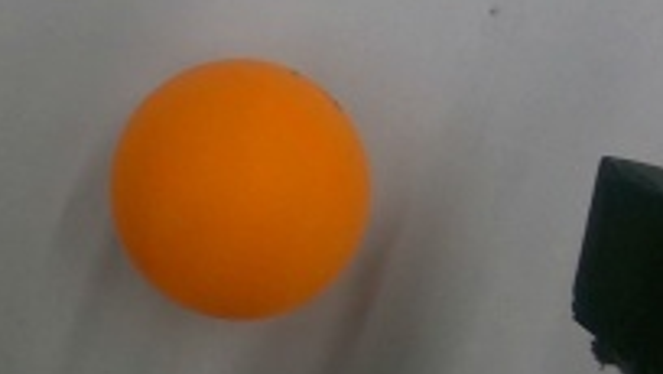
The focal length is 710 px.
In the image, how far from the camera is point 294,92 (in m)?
0.108

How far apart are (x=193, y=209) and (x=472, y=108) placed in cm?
6.3

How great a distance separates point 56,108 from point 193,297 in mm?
57

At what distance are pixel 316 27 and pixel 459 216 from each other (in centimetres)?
4.5

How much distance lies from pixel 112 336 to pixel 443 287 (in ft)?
0.213

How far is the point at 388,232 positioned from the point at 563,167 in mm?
34

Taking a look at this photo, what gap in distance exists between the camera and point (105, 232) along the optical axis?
138mm

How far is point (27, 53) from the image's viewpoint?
138 millimetres

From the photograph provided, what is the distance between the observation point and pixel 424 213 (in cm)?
14.0

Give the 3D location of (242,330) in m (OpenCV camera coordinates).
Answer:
(-0.018, 0.028, 0.139)

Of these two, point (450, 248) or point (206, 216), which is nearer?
point (206, 216)

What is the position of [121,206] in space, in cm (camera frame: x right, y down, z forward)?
(-3.2, 0.3, 10.5)

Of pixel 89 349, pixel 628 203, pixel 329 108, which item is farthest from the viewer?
pixel 89 349

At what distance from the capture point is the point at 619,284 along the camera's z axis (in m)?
0.091

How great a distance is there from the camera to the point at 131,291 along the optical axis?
0.138 metres

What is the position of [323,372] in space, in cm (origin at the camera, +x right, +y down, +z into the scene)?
(-0.2, 3.5, 13.9)

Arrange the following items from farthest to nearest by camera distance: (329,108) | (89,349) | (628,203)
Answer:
1. (89,349)
2. (329,108)
3. (628,203)

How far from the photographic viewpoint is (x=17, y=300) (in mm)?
138

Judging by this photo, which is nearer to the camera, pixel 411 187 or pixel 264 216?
pixel 264 216

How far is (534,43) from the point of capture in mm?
140

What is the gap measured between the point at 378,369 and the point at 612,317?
0.056 meters

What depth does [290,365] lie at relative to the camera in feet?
0.456

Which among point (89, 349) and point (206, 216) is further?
point (89, 349)
